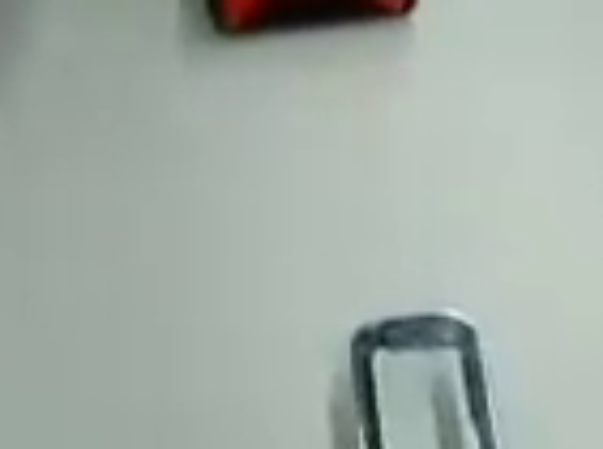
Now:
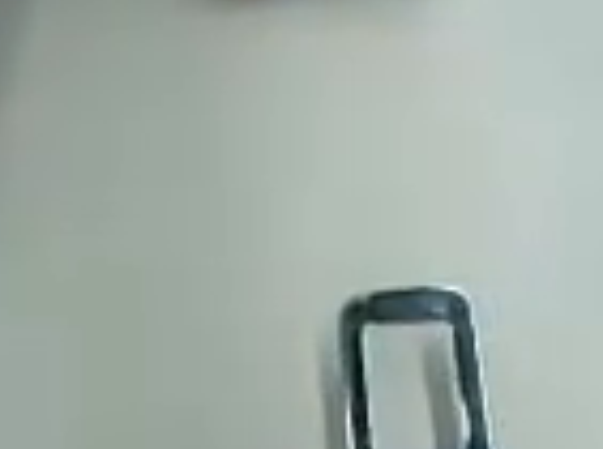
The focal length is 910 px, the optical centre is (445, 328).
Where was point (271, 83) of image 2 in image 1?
[256, 114]
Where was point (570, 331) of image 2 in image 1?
[530, 359]
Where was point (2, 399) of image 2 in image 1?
out of view
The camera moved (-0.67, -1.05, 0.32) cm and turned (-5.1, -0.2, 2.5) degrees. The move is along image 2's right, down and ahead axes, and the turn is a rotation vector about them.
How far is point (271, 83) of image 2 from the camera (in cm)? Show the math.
Same point in image 1: (256, 114)
Lens distortion: too large to triangulate
Depth by eye ≈ 19.3 cm
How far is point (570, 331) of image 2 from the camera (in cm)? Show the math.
Same point in image 1: (530, 359)
Lens distortion: small
With the camera's turn undone = (530, 359) rotated by (5.1, 0.2, -2.5) degrees = (533, 274)
Parallax in y = 274 - 331 = -57 px
Pixels from centre = 274 - 328 = -54 px
Depth = (focal length · move down - pixels from centre · move ahead) / parallax = (910 · (-1.05) - (-54) · 0.32) / (-57) = (-955.5 - (-17.28)) / (-57) = -938.22 / (-57) = 16.5 cm
